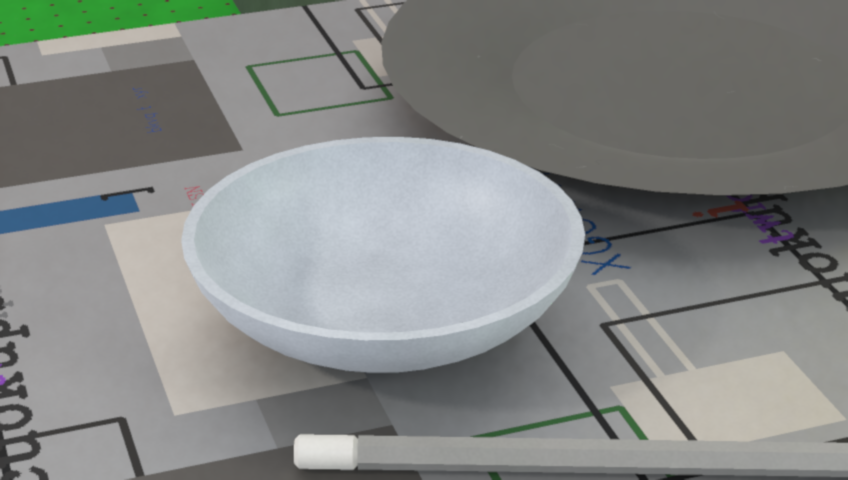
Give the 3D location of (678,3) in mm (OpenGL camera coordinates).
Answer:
(85, 79, -588)

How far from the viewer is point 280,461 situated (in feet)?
1.258

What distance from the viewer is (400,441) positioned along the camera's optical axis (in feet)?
1.241

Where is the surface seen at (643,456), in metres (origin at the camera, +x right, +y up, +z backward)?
(0.047, -0.046, -0.375)

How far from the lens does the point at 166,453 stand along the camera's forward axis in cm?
38.6

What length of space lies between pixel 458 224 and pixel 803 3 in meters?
0.185

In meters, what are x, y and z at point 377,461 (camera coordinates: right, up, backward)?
(-0.010, -0.047, -0.377)

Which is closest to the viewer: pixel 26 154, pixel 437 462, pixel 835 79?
pixel 437 462

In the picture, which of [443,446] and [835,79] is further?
[835,79]

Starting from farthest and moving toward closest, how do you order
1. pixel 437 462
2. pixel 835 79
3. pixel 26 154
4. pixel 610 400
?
pixel 835 79 → pixel 26 154 → pixel 610 400 → pixel 437 462

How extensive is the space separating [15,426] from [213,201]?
77mm

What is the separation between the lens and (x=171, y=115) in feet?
1.736

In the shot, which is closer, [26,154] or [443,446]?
[443,446]

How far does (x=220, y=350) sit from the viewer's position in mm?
421

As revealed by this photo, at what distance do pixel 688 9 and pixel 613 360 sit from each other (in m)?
0.205

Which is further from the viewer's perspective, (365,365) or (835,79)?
(835,79)

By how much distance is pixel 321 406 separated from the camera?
1.316 feet

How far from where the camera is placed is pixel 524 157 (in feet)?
1.556

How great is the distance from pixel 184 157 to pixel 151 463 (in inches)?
5.63

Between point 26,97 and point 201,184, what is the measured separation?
0.082 m

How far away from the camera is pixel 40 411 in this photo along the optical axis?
400 mm

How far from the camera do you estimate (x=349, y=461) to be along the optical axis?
37.7cm

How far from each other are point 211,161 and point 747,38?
18.2 centimetres
